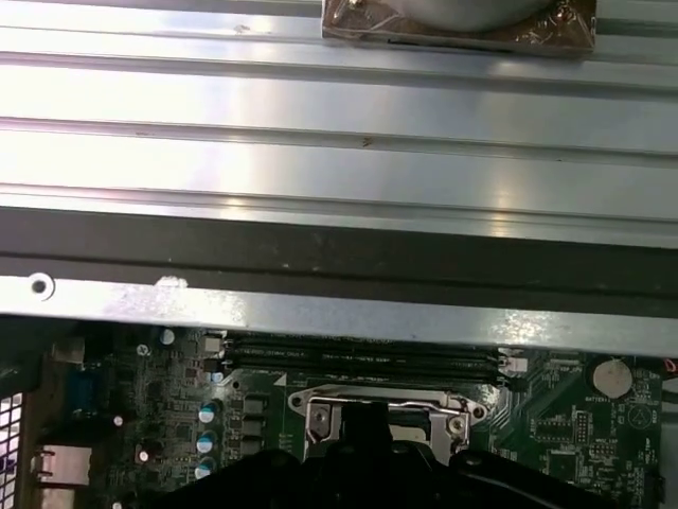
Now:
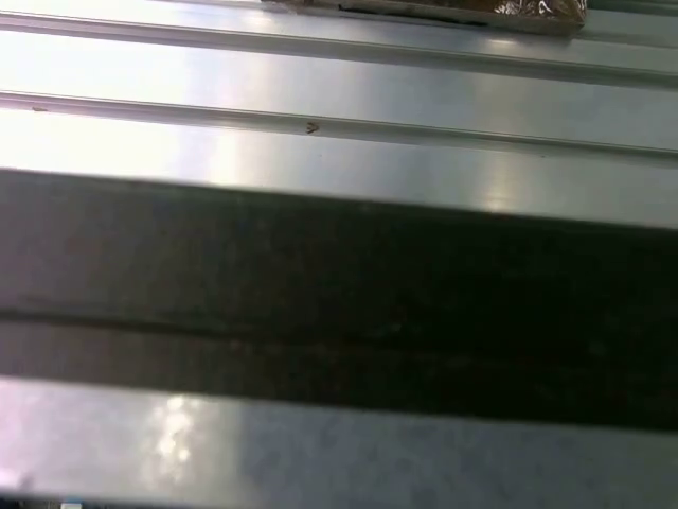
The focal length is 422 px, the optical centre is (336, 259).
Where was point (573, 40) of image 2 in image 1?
[585, 62]
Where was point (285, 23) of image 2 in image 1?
[344, 56]
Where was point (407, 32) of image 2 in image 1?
[445, 60]
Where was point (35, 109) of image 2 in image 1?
[138, 134]
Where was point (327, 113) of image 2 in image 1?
[380, 131]
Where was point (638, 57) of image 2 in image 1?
[641, 75]
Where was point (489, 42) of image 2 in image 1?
[515, 66]
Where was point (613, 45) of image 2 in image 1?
[620, 64]
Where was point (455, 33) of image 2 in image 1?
[485, 59]
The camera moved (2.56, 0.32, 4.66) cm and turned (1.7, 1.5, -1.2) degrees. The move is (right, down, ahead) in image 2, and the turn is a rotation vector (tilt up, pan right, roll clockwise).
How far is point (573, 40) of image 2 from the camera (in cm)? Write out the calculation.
Match in image 1: (585, 62)
Lens distortion: small
Corrected for the turn = (585, 62) rotated by (-1.7, -1.5, 1.2) degrees = (571, 85)
Parallax in y = 85 − 40 = 45 px
Pixels from centre = 85 − 259 = -174 px
Depth = (focal length × move down − pixels from centre × move ahead) ÷ parallax = (422 × 0.32 − (-174) × 4.66) ÷ 45 = (135.04 − (-810.84)) ÷ 45 = 945.88 ÷ 45 = 21.0 cm
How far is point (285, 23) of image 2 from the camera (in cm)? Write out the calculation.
Match in image 1: (344, 56)
Lens distortion: small
Corrected for the turn = (344, 56) rotated by (-1.7, -1.5, 1.2) degrees = (337, 71)
Parallax in x = 337 − 285 = 52 px
Pixels from centre = 337 − 336 = 1 px
Depth = (focal length × move right − pixels from centre × move ahead) ÷ parallax = (422 × 2.56 − 1 × 4.66) ÷ 52 = (1080.32 − 4.66) ÷ 52 = 1075.66 ÷ 52 = 20.7 cm
